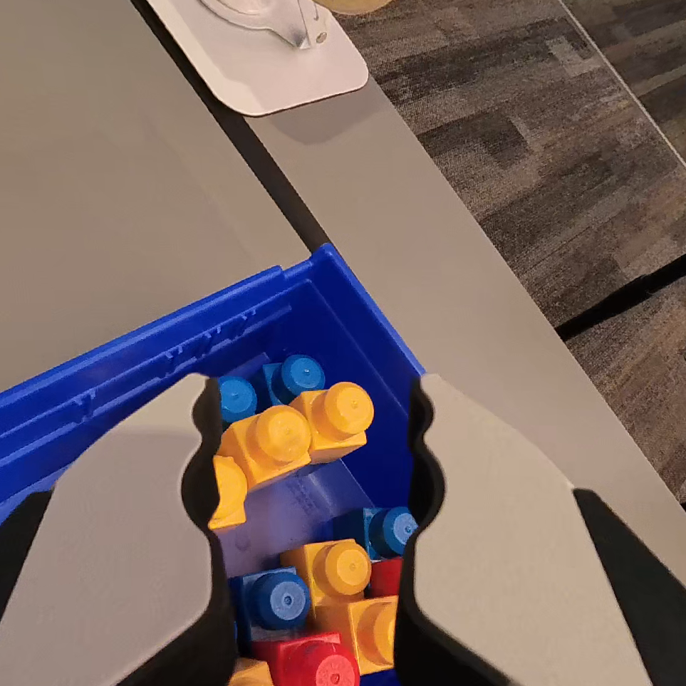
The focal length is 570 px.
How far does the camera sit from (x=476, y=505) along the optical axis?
89mm

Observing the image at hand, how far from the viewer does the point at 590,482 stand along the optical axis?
46.9 cm

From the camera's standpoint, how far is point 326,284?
317mm

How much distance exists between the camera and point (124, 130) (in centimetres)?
40.9

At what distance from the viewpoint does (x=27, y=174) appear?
1.188 feet

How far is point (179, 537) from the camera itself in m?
0.080

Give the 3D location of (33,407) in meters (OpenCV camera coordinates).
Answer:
(-0.124, 0.027, 0.222)

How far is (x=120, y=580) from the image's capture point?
7.2 cm

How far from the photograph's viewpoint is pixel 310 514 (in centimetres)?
34.6

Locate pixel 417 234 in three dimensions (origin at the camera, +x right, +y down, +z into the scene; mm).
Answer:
(61, -87, 499)

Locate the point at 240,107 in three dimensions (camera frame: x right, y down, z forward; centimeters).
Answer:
(-8.0, -17.6, 46.3)

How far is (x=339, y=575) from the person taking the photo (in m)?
0.277
